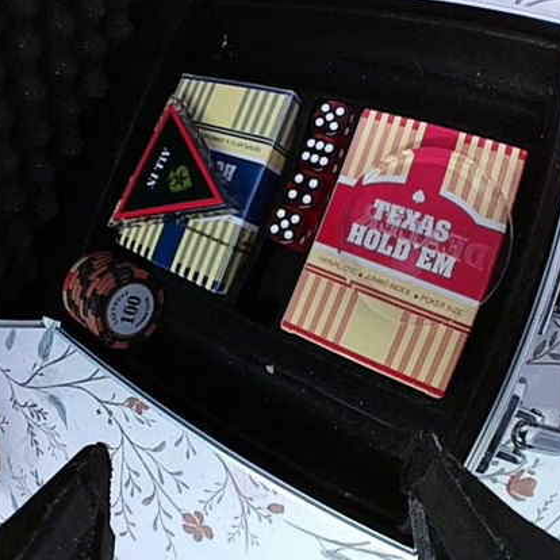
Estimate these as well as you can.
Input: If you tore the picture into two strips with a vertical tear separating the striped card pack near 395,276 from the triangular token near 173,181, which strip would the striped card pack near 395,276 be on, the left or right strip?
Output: right
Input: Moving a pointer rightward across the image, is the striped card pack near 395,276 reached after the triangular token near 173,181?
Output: yes
